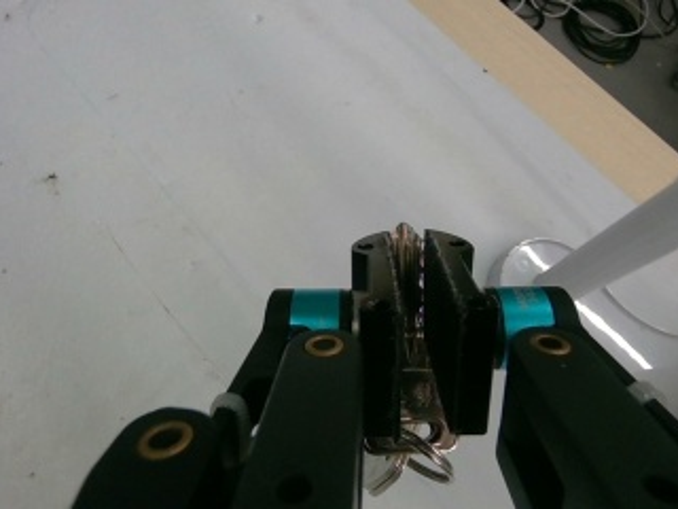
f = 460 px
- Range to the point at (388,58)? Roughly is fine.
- 12 in
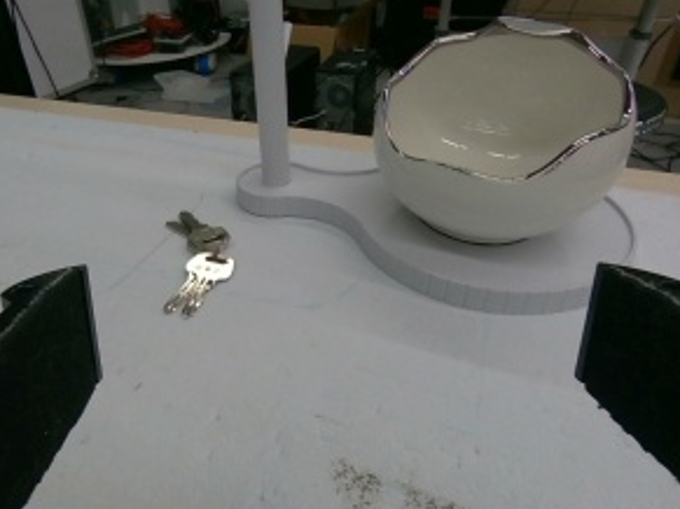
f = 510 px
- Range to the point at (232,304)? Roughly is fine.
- 11 in
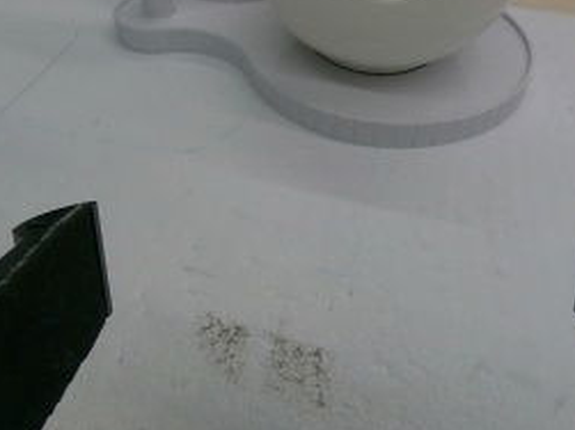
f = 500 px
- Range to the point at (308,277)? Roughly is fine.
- 8 in
